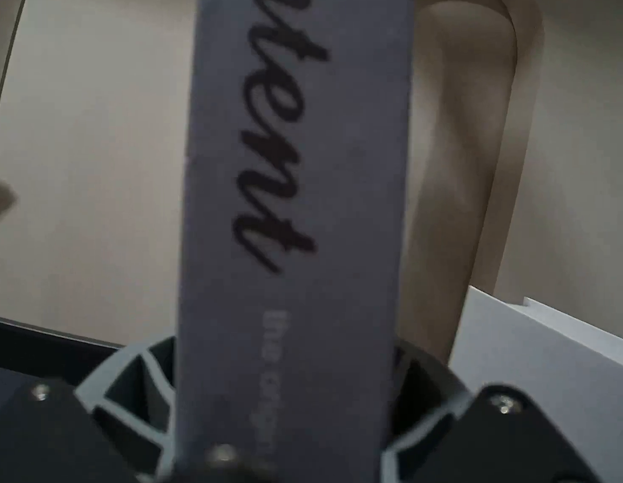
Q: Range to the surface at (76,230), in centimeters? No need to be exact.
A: roughly 152cm
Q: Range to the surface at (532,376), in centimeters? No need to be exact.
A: roughly 21cm
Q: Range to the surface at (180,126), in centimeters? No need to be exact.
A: roughly 153cm
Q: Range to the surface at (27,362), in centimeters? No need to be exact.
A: roughly 39cm
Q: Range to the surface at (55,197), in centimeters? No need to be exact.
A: roughly 149cm
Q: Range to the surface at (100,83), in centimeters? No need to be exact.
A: roughly 145cm
